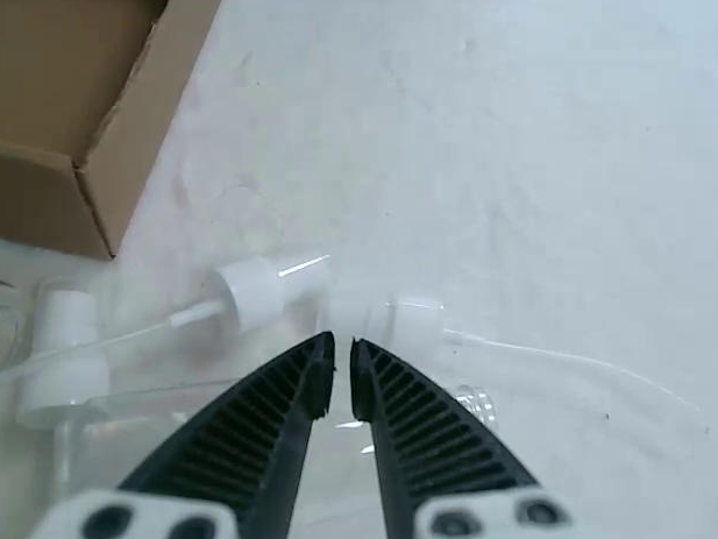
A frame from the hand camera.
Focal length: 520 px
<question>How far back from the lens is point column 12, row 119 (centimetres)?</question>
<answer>roughly 22.4 centimetres</answer>
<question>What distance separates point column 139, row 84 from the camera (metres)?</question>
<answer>roughly 0.192 metres</answer>
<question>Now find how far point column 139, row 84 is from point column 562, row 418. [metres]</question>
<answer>roughly 0.209 metres</answer>
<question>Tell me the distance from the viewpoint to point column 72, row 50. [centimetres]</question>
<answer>roughly 24.4 centimetres</answer>
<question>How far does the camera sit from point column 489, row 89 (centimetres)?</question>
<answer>roughly 29.4 centimetres</answer>
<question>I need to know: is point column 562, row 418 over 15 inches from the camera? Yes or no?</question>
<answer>no</answer>
